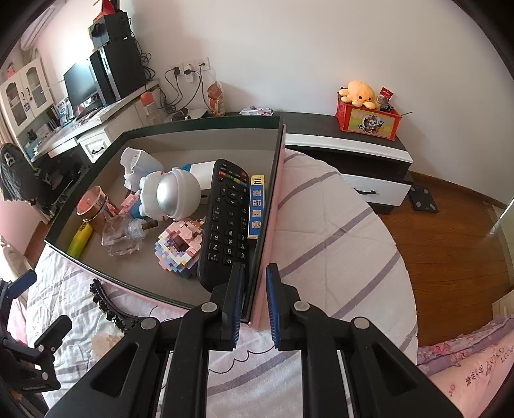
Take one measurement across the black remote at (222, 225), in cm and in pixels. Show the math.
True size ≈ 3.9 cm
Endpoints: (204, 223), (247, 229)
Size in pixels = √((247 − 204)² + (229 − 223)²) = 43 px
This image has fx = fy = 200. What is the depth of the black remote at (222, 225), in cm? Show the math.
Distance = focal length × true size ÷ size in pixels = 200 × 3.9 ÷ 43 = 18.1 cm
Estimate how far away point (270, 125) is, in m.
0.242
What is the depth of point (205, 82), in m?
0.967
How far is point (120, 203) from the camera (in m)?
0.241
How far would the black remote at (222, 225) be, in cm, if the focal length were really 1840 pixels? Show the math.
Distance = focal length × true size ÷ size in pixels = 1840 × 3.9 ÷ 43 = 166.9 cm
